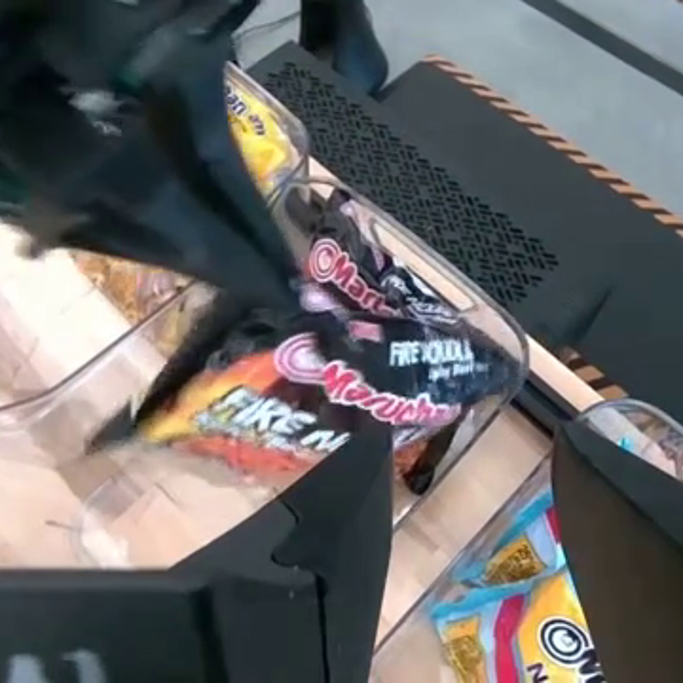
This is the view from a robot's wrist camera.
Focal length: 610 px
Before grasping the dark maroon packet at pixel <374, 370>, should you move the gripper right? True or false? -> false
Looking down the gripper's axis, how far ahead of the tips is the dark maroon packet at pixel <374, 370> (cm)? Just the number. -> 17.9
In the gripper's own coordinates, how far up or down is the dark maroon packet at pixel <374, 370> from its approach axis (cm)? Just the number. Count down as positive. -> 6.0
